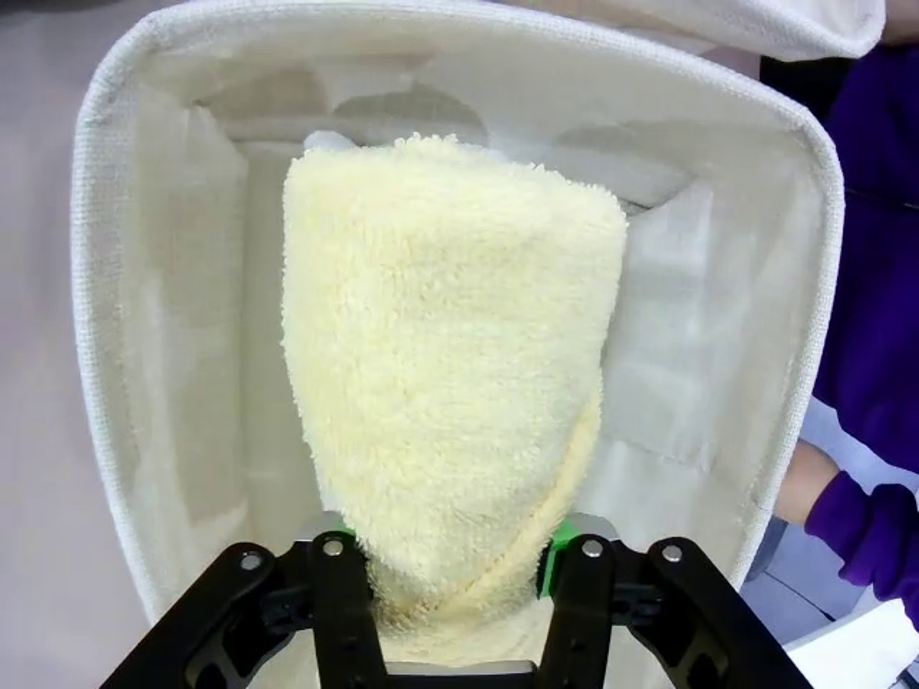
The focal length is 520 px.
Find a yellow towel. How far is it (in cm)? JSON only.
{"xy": [451, 272], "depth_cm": 9.2}
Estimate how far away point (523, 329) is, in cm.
9.8
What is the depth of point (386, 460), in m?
0.103
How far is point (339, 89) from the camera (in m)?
0.147
